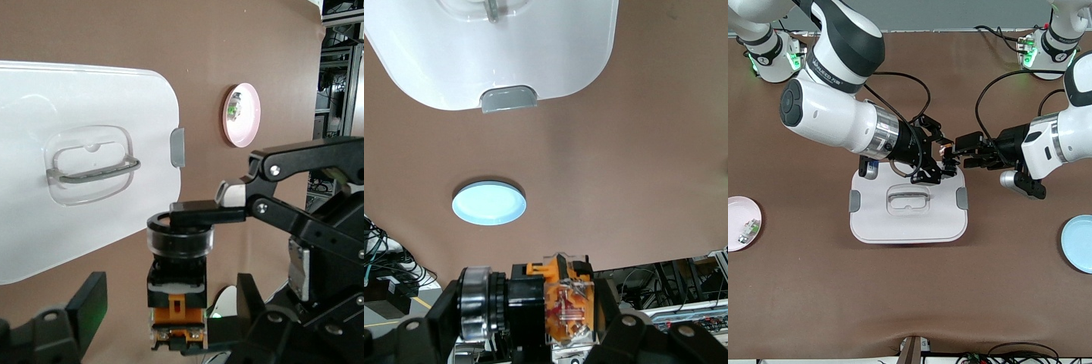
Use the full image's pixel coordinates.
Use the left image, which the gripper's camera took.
Lateral shift needed to align the end effector with the box near (34,148)?

6.4 inches to the left.

How far forward until the jaws are level with the box near (34,148)?

6.8 inches.

